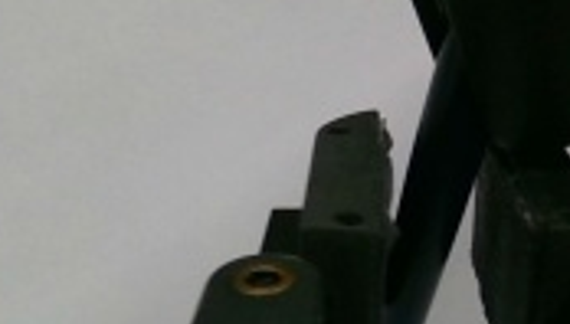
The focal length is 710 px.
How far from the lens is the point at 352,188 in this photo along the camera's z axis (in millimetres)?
85

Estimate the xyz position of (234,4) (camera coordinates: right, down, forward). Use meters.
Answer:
(-0.022, -0.073, 0.337)

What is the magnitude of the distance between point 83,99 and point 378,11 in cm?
15.3

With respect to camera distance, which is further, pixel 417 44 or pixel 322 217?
pixel 417 44

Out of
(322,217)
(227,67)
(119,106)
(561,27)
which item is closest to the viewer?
(561,27)

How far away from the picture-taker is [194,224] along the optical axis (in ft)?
0.72

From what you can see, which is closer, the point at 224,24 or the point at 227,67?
the point at 227,67

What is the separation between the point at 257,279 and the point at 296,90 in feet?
0.71

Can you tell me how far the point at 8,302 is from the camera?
0.19 meters

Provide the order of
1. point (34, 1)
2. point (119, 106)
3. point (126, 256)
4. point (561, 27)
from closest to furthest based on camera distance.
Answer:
point (561, 27) < point (126, 256) < point (119, 106) < point (34, 1)

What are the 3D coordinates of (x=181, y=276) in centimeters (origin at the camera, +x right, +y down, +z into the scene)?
(-2.8, 3.2, 20.2)

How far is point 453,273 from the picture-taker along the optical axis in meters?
0.21

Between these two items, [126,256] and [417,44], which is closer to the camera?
[126,256]

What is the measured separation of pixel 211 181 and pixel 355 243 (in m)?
0.16

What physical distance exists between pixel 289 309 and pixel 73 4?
284mm

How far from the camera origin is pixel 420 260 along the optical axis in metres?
0.09

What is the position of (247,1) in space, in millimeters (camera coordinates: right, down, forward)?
(-17, -76, 343)

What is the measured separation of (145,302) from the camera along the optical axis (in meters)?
0.20

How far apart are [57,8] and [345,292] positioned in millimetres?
273

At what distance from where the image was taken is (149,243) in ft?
0.69

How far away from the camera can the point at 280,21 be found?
33.0 centimetres

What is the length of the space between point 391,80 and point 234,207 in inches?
4.13

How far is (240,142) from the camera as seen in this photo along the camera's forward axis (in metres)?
0.25
